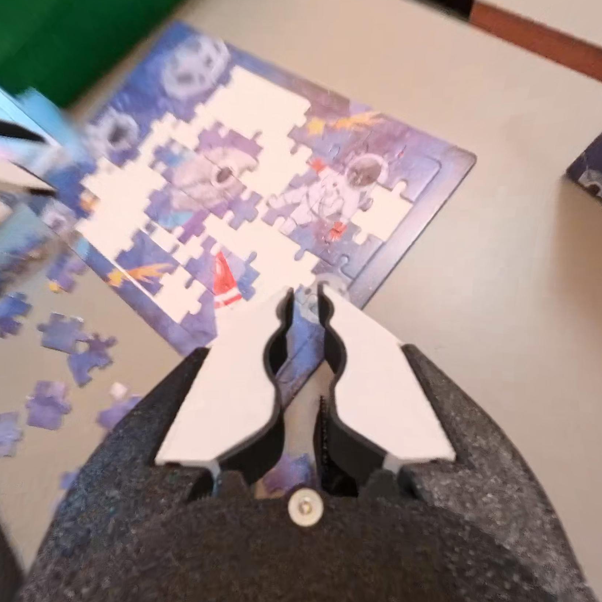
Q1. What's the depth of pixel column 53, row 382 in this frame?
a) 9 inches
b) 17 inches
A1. a)

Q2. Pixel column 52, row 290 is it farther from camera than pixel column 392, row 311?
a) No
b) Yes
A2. b)

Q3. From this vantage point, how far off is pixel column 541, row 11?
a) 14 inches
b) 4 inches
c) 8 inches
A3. c)

